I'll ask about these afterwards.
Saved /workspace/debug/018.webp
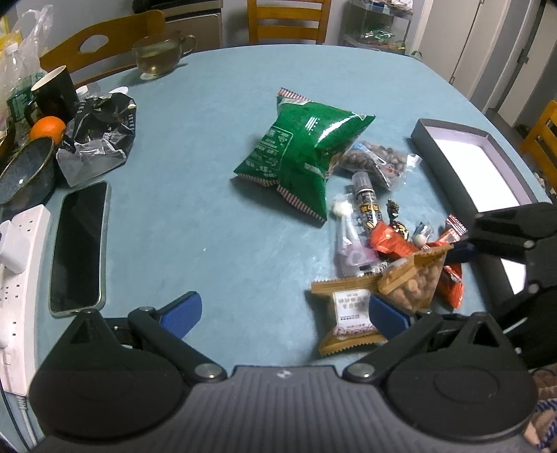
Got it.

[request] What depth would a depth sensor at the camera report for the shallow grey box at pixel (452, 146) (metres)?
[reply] 0.349 m
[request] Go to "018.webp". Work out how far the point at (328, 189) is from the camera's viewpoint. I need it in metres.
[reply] 0.283 m
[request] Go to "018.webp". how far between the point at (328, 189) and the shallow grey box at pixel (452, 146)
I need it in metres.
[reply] 0.268 m
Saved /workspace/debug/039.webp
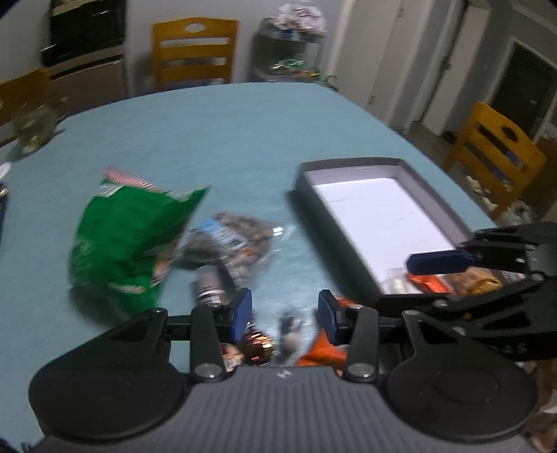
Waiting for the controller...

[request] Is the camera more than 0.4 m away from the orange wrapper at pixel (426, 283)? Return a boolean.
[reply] false
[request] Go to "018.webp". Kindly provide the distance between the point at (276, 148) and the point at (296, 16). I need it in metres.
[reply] 1.265 m
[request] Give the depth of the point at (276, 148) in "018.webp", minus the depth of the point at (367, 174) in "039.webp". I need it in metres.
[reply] -0.134 m
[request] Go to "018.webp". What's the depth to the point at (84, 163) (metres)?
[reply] 0.245 m
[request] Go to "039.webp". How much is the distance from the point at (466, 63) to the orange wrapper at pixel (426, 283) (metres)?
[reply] 3.733 m
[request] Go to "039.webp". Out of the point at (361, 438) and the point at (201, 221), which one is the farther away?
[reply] the point at (201, 221)
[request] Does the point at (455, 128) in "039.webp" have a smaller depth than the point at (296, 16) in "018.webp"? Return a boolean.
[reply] false
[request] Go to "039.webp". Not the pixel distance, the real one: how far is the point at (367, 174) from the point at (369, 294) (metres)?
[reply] 0.208 m
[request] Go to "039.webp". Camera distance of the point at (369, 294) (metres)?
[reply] 0.216 m
